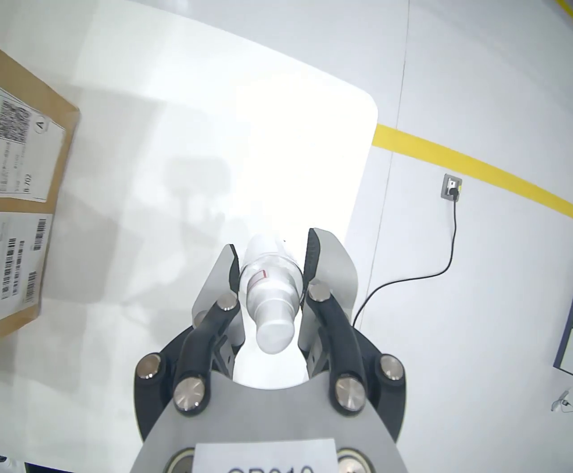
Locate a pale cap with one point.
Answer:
(271, 290)

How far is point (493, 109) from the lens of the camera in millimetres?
1051

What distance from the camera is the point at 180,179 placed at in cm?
24.4

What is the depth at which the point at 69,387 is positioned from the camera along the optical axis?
24.4 centimetres

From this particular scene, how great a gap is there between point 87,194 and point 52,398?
25.0 centimetres

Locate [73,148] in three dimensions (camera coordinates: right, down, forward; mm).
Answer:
(-214, -95, 217)

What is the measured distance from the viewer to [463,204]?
106.8 cm

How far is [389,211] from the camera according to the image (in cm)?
99.2

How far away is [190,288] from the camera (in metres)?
0.261

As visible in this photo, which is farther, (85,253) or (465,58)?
(465,58)

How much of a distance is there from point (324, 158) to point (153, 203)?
0.696 feet

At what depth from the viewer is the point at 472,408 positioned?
1.246m

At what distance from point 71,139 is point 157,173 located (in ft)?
0.297

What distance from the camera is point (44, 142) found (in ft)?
0.577

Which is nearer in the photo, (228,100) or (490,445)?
(228,100)

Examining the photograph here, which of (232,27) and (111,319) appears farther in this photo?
(232,27)

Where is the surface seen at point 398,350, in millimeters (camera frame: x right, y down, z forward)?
(605, 562, 1062)

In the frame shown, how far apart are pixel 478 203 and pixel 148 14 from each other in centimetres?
149.7
